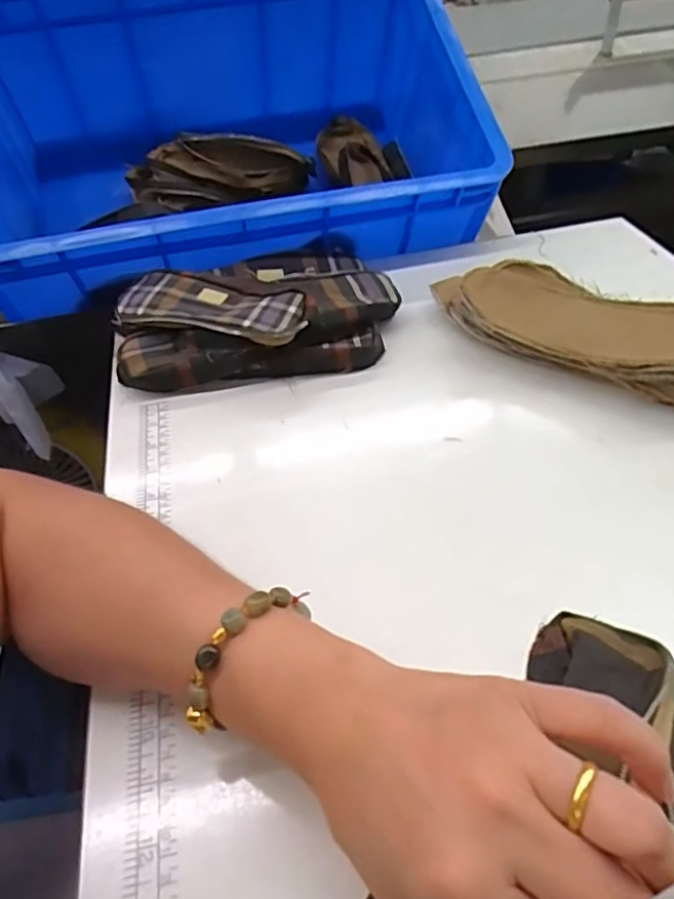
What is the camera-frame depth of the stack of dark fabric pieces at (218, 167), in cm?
74.6
